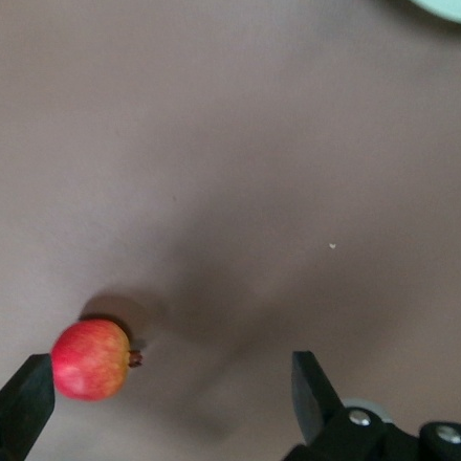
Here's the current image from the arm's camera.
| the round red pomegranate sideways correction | 8.5 cm left. |
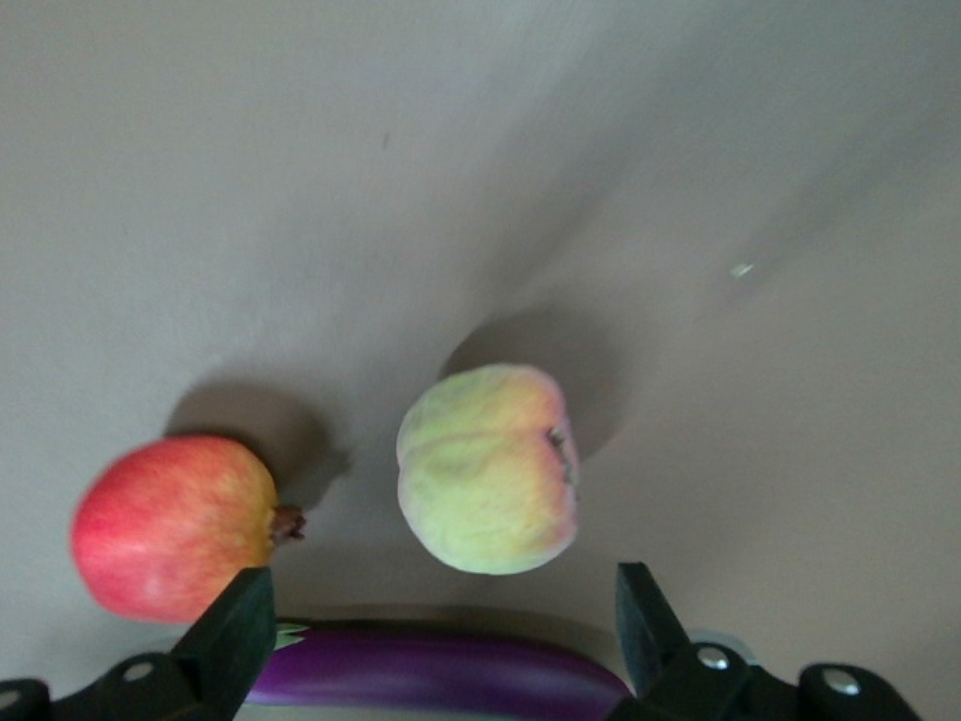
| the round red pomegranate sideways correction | 10.1 cm left. |
